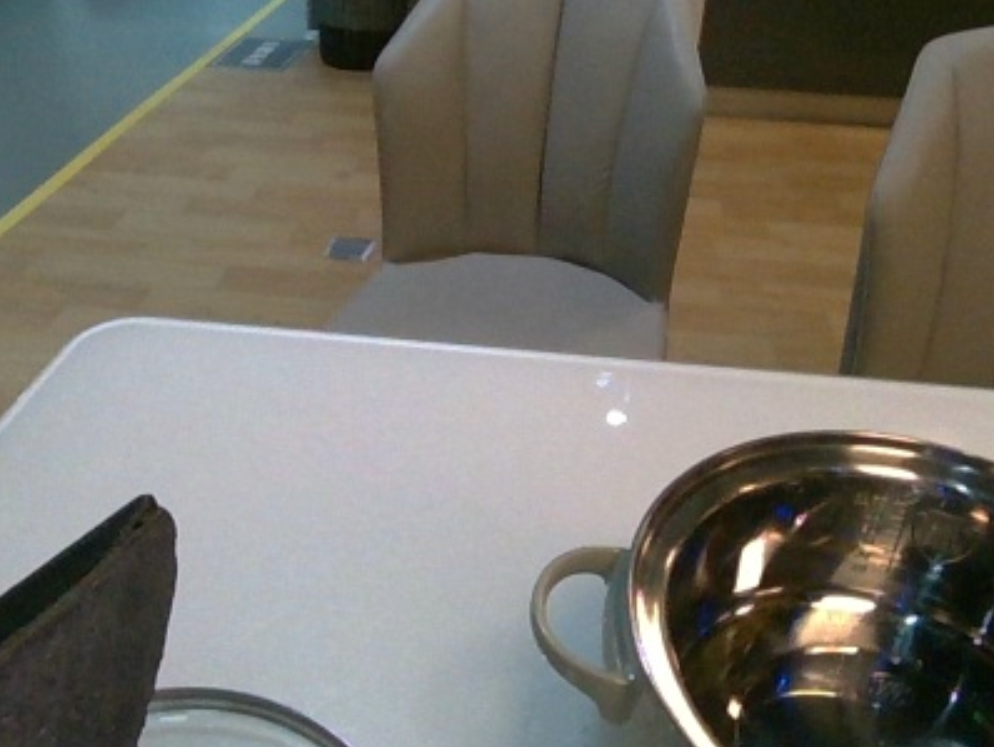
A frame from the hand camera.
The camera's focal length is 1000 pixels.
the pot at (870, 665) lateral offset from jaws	0.170m to the right
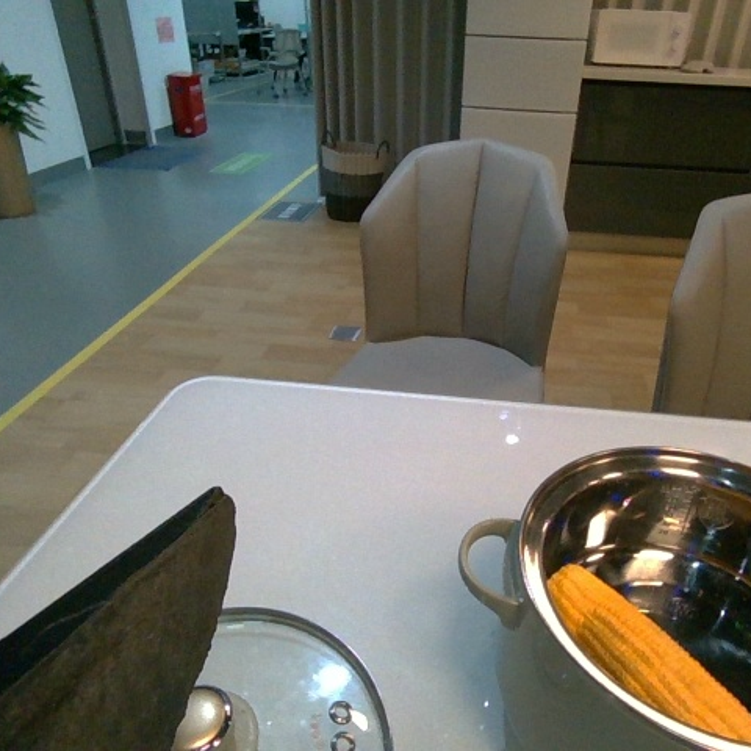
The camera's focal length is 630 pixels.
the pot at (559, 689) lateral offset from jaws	0.062m to the right
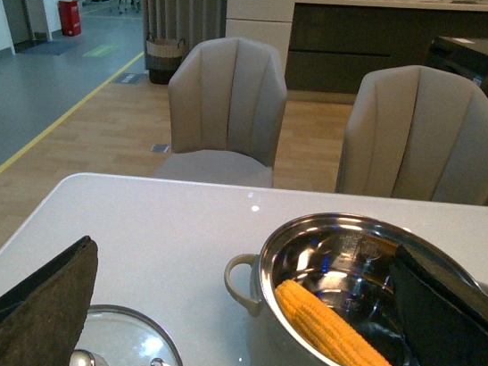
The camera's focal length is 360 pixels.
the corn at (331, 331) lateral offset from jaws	0.109m to the right
